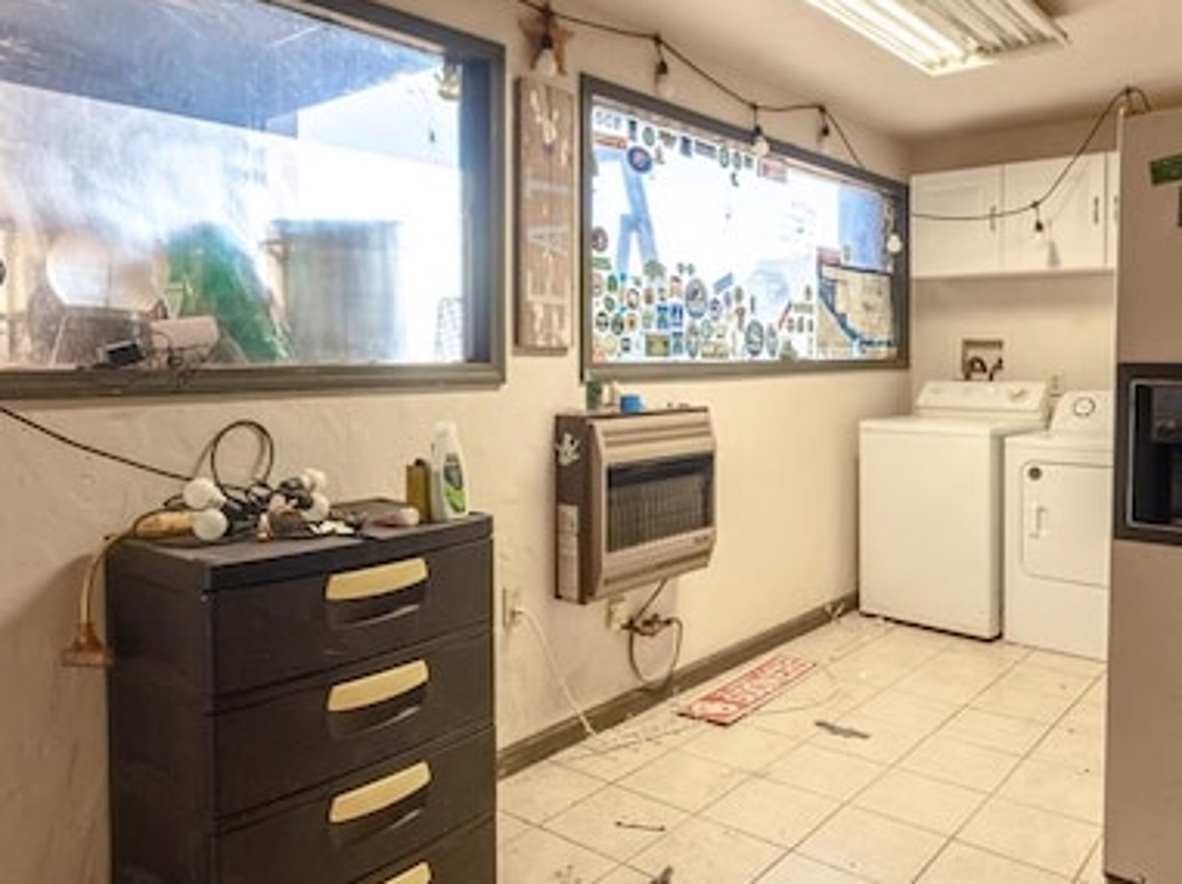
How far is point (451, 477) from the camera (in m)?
2.188
